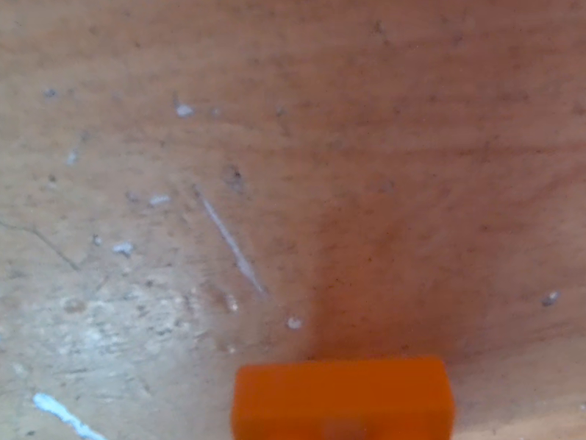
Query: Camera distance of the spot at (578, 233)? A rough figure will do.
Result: 9 cm.
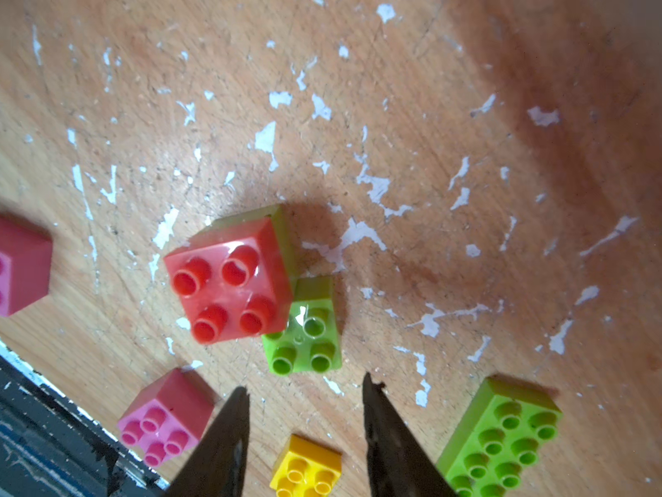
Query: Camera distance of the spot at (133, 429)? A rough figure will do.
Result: 13 cm.
